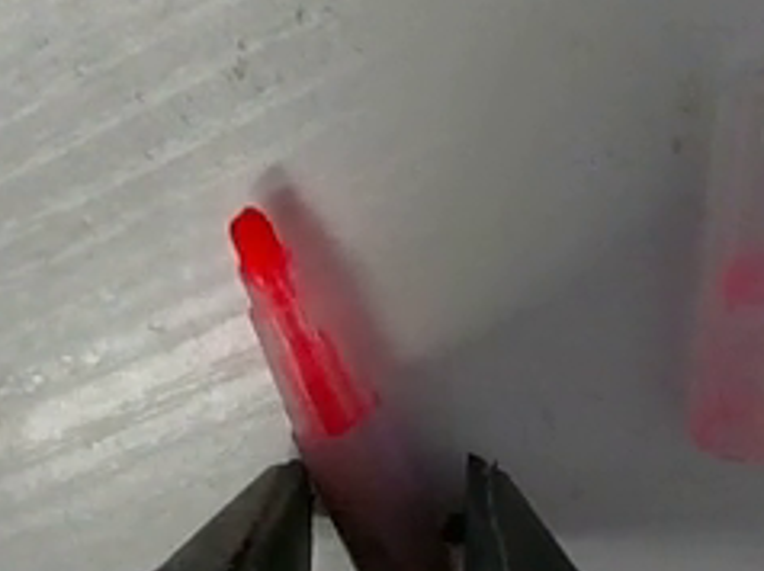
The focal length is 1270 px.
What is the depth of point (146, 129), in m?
0.136
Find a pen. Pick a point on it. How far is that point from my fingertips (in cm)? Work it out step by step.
Where the fingertips would meet: pixel (382, 500), depth ≈ 14.9 cm
Pen: pixel (361, 460), depth ≈ 14.9 cm
Ahead = object depth - fingertip depth = 14.9 - 14.9 = 0.0 cm
Right of the fingertips ≈ -0.3 cm
Down from the fingertips ≈ -0.5 cm
Total distance = √(ahead² + right² + down²) = √(0.0² + (-0.3)² + (-0.5)²) = 0.6 cm
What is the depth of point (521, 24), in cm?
12.6
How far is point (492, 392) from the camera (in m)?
0.144
